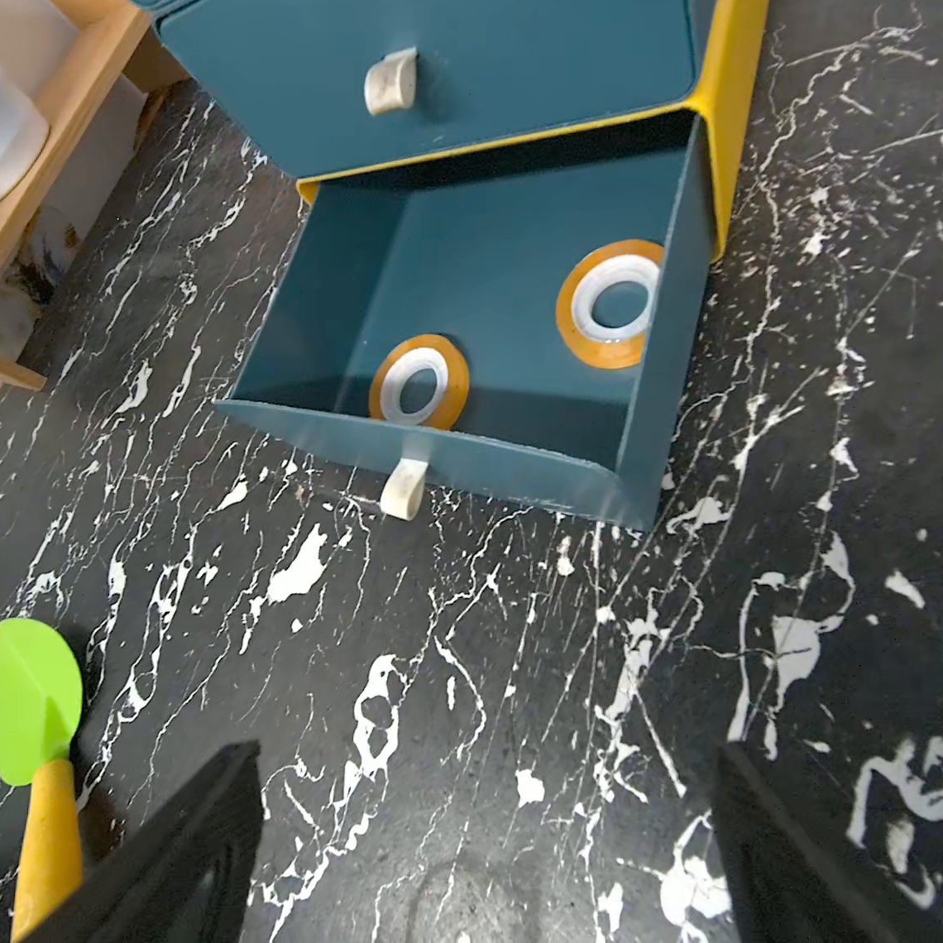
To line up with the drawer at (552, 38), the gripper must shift right.
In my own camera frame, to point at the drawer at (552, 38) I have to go up.
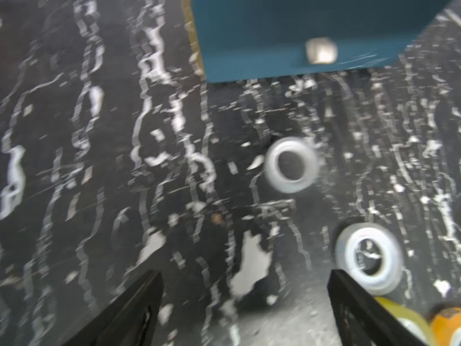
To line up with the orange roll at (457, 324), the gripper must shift right.
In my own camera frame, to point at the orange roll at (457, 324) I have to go down.
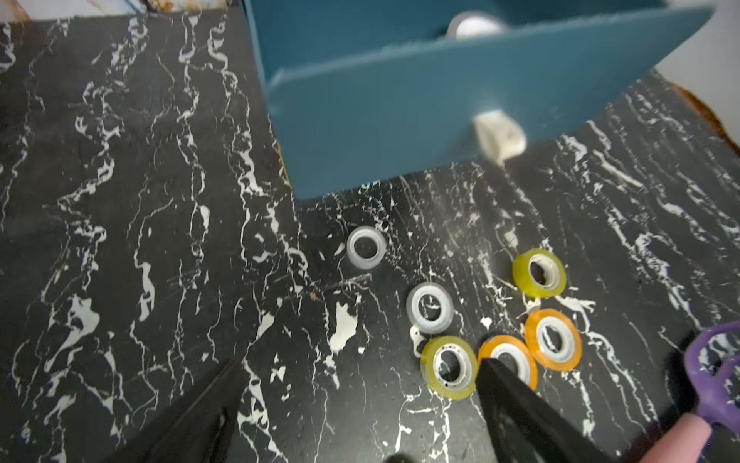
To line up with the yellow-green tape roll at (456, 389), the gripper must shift right.
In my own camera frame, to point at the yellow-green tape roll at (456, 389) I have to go down.
